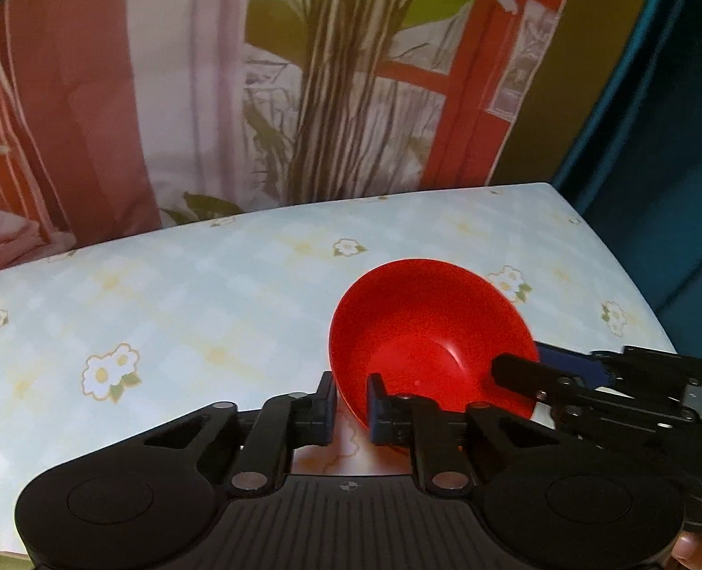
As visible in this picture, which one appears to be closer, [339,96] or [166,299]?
[166,299]

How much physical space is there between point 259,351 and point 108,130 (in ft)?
0.772

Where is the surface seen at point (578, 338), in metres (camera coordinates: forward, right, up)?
(0.250, 0.200, -0.045)

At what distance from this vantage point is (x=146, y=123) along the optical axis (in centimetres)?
23.2

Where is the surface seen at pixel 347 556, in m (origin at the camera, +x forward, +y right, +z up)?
(0.040, -0.001, -0.041)

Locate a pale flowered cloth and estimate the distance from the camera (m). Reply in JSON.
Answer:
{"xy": [173, 310], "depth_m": 0.208}

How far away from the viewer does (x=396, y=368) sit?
19.6 centimetres

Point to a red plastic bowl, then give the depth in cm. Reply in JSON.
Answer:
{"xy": [429, 338], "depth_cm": 21.1}

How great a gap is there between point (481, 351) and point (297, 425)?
13.6 cm

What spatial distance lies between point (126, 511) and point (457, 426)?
86mm

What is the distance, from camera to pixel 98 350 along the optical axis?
17.8 cm

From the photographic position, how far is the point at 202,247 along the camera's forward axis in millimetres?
248

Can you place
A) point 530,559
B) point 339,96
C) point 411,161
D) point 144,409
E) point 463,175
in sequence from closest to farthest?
point 530,559 < point 144,409 < point 339,96 < point 411,161 < point 463,175

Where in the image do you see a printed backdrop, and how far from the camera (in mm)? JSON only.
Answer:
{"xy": [311, 96], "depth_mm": 263}

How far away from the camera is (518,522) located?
43mm

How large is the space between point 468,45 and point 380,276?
248 mm

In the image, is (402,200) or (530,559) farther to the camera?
(402,200)

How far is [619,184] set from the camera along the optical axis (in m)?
0.369

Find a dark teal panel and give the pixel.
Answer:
(653, 150)

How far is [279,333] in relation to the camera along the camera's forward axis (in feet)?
0.697

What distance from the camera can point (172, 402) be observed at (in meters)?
0.171
